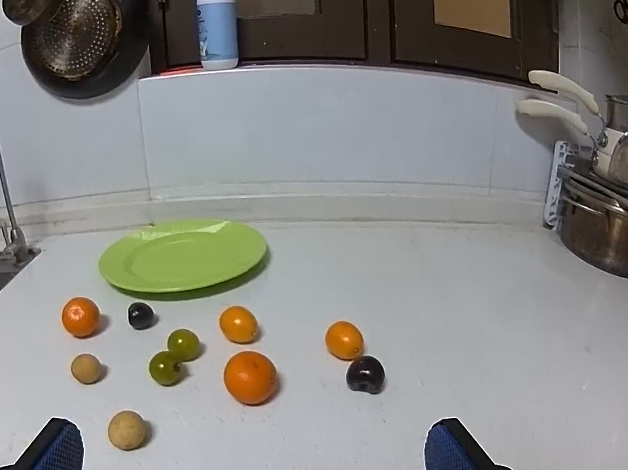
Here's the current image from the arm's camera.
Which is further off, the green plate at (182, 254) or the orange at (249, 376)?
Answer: The green plate.
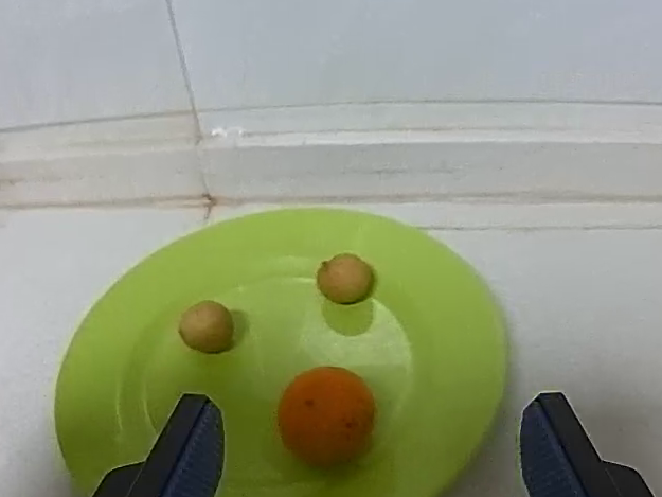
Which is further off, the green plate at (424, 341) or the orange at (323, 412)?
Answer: The green plate.
